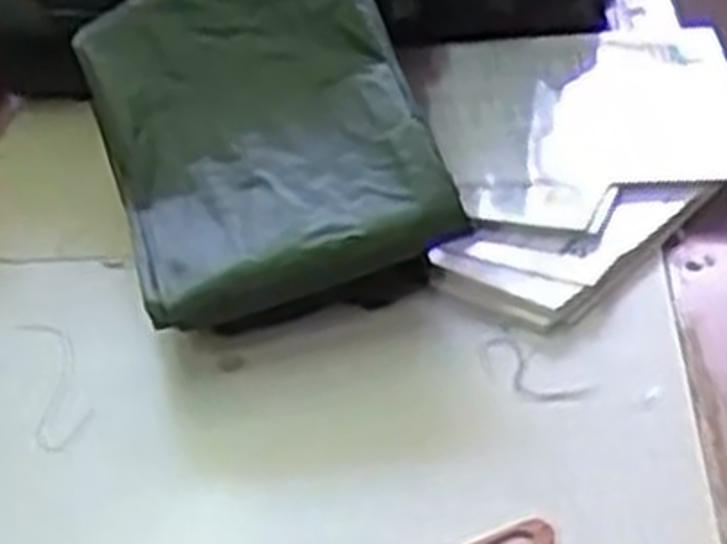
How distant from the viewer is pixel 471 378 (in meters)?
0.708

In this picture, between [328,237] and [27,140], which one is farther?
[27,140]

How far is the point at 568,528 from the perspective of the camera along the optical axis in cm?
60.0

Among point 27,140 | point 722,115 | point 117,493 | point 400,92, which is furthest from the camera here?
point 722,115

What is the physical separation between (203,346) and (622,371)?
227 mm

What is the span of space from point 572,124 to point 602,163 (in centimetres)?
9.0

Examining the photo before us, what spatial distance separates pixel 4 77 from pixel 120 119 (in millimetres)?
163

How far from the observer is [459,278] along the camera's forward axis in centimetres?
76.3

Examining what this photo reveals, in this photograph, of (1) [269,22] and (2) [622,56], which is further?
(2) [622,56]

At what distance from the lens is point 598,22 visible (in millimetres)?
1104

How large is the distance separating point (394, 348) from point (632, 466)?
155 millimetres

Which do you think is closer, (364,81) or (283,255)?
(283,255)

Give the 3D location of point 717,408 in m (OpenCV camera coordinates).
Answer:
(0.180, 0.070, 0.676)

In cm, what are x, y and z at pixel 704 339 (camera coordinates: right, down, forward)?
(18.4, 3.6, 71.7)

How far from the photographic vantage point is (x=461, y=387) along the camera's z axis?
27.71 inches

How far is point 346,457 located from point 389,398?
0.164 feet

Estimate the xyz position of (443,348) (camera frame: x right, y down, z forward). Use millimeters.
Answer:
(44, 42, 729)

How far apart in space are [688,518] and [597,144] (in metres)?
0.610

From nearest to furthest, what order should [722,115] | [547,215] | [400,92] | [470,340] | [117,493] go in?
[117,493] → [470,340] → [400,92] → [547,215] → [722,115]

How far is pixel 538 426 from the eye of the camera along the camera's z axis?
67.0cm

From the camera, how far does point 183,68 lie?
2.754 ft

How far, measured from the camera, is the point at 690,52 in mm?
1280

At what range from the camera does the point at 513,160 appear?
0.994 metres
